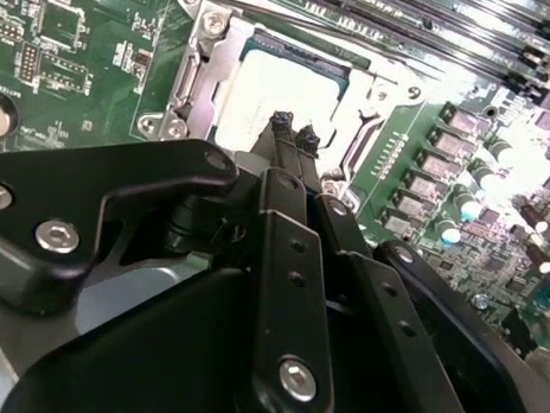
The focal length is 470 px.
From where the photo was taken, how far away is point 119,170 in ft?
0.297

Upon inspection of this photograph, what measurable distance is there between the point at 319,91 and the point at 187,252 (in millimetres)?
96

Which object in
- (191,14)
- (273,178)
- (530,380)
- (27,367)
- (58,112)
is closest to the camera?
(27,367)

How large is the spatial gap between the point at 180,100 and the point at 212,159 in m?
0.083

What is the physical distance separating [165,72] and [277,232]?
0.118m

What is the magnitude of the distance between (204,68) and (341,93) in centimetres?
5.4

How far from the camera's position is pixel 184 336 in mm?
71

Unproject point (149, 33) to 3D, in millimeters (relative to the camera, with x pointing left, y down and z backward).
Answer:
(49, -67, -178)

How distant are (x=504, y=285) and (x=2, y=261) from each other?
0.734ft

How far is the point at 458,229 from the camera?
0.208 m

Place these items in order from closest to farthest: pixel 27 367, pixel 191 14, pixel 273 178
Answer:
pixel 27 367, pixel 273 178, pixel 191 14

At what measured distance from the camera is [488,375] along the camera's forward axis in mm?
95

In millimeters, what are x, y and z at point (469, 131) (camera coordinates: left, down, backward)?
(-76, -30, -187)

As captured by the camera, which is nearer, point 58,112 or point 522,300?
point 58,112

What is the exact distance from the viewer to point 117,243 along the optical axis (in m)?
0.093

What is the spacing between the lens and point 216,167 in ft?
0.356

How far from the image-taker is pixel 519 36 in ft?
0.562

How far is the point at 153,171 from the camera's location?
96mm

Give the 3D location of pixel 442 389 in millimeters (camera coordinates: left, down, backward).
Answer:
(-26, 28, -75)

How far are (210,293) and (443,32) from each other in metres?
0.141

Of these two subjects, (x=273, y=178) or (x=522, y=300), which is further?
(x=522, y=300)

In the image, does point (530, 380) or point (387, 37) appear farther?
point (387, 37)

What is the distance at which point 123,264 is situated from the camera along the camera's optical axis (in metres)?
0.097
